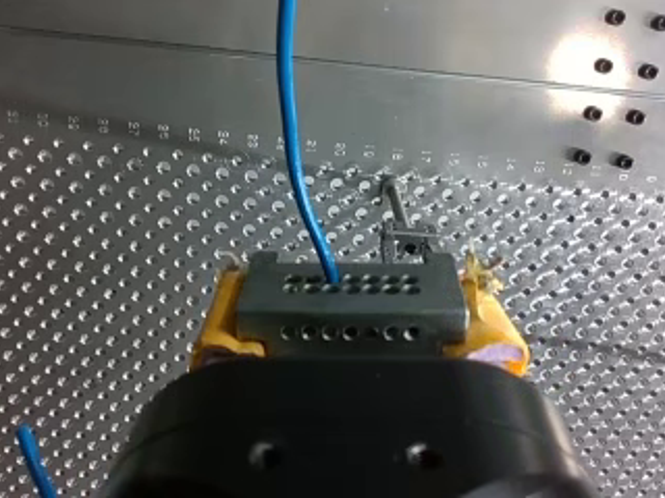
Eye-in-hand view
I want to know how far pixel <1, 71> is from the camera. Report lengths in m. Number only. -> 0.416
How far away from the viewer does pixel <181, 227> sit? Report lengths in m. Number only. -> 0.453
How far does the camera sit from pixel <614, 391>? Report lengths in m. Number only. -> 0.499
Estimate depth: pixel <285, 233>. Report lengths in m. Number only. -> 0.454
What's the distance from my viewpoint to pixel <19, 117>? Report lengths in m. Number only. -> 0.426
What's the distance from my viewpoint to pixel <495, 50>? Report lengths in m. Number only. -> 0.406
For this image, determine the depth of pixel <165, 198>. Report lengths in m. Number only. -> 0.448
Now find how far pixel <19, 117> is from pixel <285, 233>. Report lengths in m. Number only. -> 0.194
